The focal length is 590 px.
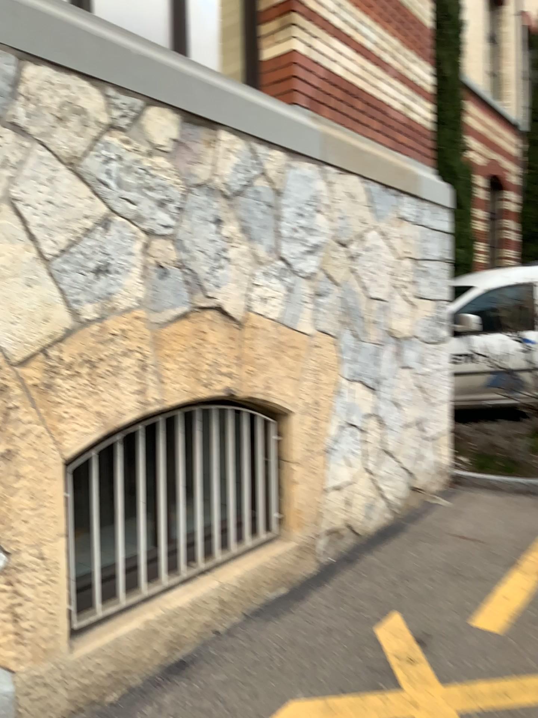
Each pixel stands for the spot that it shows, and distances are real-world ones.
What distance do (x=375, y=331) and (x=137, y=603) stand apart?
2.07 meters

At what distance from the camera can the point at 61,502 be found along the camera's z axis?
1.97m

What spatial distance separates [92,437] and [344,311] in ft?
5.70

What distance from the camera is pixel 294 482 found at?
3098 millimetres

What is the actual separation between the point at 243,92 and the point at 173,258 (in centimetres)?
94

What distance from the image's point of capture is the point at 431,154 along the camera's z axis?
4.45m

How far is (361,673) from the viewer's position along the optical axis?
232cm

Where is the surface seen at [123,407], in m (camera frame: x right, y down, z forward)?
(-0.53, 0.20, 2.17)

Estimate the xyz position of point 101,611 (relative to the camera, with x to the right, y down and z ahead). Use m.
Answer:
(-0.62, 0.97, 2.22)

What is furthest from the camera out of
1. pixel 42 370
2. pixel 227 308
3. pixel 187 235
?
pixel 227 308

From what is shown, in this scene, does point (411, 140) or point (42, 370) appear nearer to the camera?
point (42, 370)

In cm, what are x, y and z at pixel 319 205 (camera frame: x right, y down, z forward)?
(27, -77, 312)

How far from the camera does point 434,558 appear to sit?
3395 millimetres

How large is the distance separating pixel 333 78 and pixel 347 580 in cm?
280

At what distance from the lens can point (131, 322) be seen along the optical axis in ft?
7.23

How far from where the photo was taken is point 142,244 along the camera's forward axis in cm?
224

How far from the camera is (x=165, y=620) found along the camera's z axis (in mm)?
2355

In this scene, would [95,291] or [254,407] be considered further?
[254,407]

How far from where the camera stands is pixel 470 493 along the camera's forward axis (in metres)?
4.50

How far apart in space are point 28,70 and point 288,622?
2.45 metres

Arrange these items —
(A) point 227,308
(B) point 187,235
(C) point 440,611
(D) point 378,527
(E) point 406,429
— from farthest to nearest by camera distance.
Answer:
(E) point 406,429 → (D) point 378,527 → (C) point 440,611 → (A) point 227,308 → (B) point 187,235

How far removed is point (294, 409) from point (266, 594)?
0.89 meters

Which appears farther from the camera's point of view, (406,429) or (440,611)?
(406,429)
